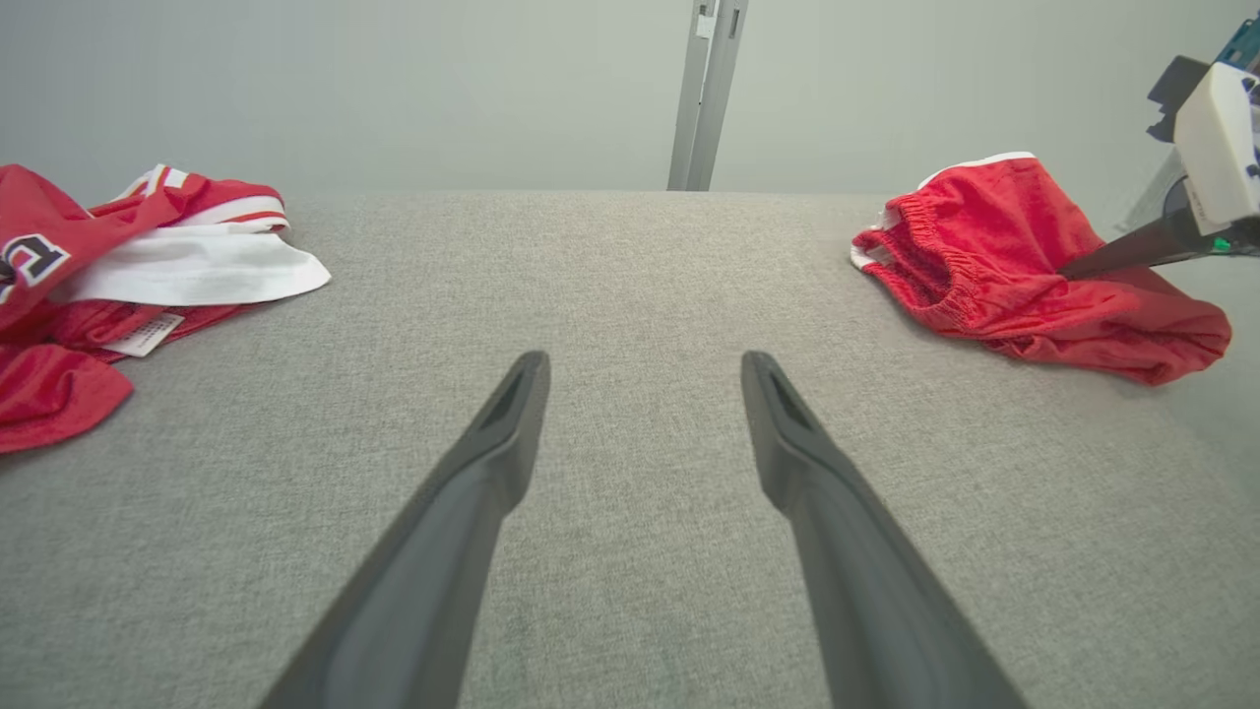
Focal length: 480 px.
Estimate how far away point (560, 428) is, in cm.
20.0
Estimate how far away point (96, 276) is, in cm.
19.6
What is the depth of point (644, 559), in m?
0.165
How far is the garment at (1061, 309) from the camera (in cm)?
28.2
